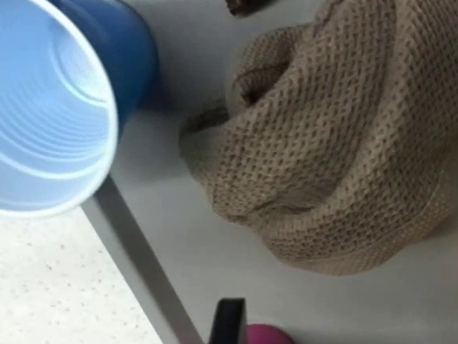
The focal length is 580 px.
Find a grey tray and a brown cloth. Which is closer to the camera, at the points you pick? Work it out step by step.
Grey tray: at (381, 324), depth ≈ 40.5 cm
Brown cloth: at (371, 90), depth ≈ 25.5 cm
Depths: 25.5 < 40.5
Answer: brown cloth
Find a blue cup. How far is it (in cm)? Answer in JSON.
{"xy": [19, 64], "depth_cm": 28.9}
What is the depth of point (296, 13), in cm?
30.6
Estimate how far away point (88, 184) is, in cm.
22.9
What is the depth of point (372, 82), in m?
0.26
